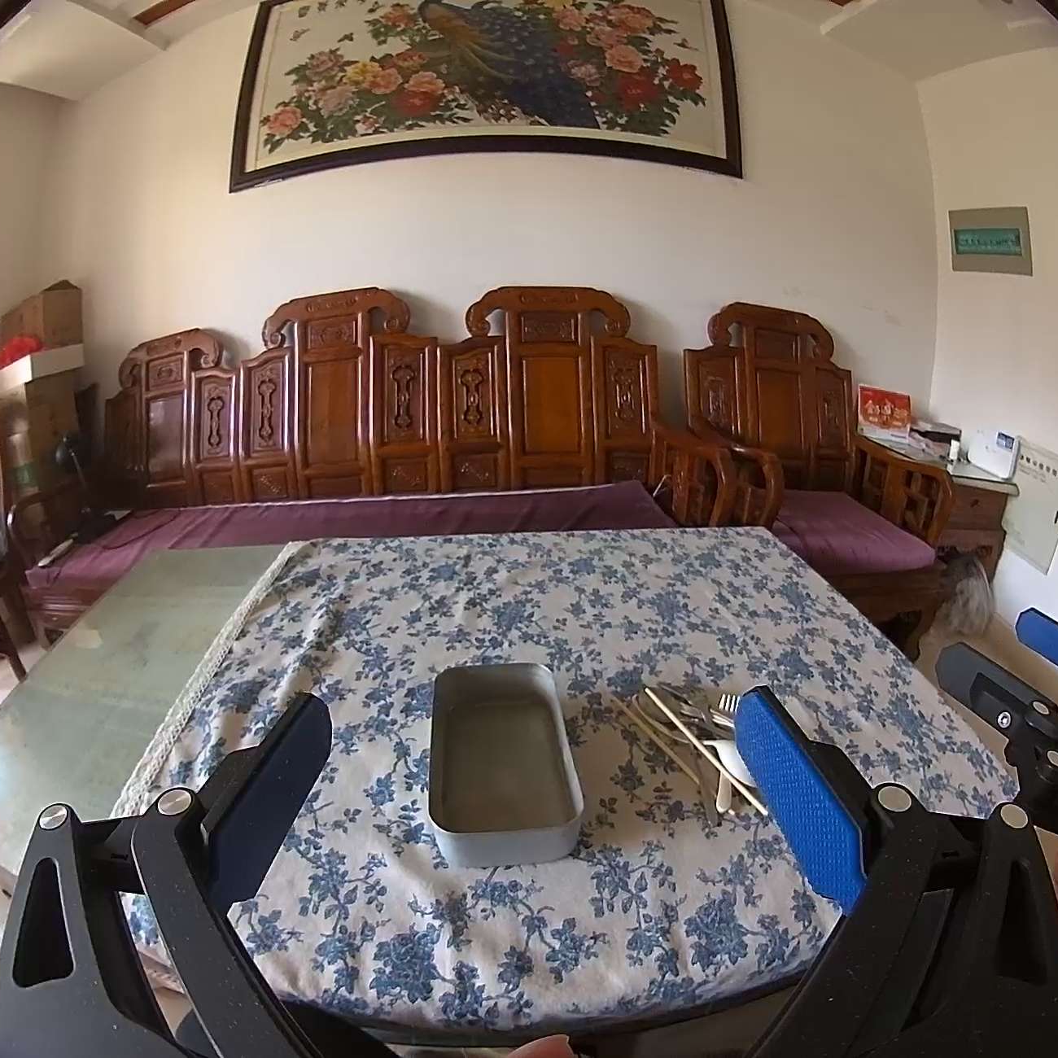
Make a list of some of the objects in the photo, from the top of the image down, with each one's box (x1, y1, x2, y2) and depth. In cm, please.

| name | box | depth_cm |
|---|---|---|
| wooden sofa | [9, 287, 775, 631] | 149.5 |
| wooden armchair | [684, 303, 953, 658] | 153.8 |
| purple seat cushion | [27, 481, 675, 597] | 134.2 |
| purple seat cushion | [772, 490, 936, 576] | 118.1 |
| blue floral tablecloth | [117, 529, 1014, 1030] | 30.8 |
| gray metal tray | [428, 663, 584, 868] | 42.8 |

